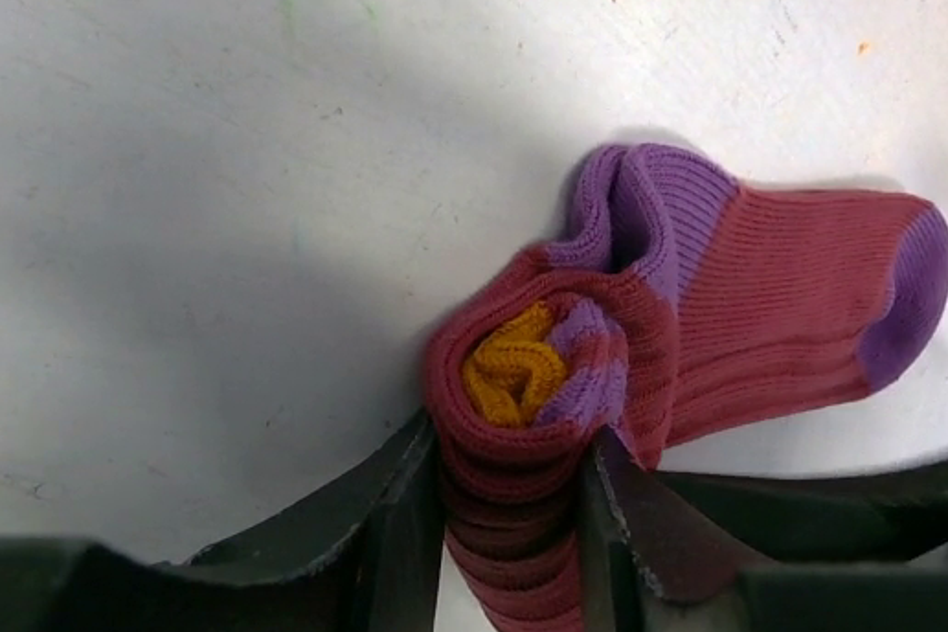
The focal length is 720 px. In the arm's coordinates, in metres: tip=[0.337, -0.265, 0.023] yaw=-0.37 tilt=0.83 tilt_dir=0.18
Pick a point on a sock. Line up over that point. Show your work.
Sock: at (704, 304)
Going straight down, the gripper lands at: (512, 422)
Error right in the picture ≈ 0.066 m
Error up in the picture ≈ 0.006 m
Picture right, in the arm's axes = (cos(yaw), sin(yaw)) = (cos(-0.37), sin(-0.37)) = (0.932, -0.362)
Picture up, in the arm's axes = (-sin(yaw), cos(yaw)) = (0.362, 0.932)
Move = error right × picture right + error up × picture up = 0.066 × (0.932, -0.362) + 0.006 × (0.362, 0.932) = (0.064, -0.018) m
Goal = tip + move = (0.337, -0.265) + (0.064, -0.018) = (0.401, -0.283) m
Length of the move = √(0.064² + (-0.018)²) = 0.066 m
Lined up before the move (within 0.02 m)? 0.066 ≥ 0.02, so no
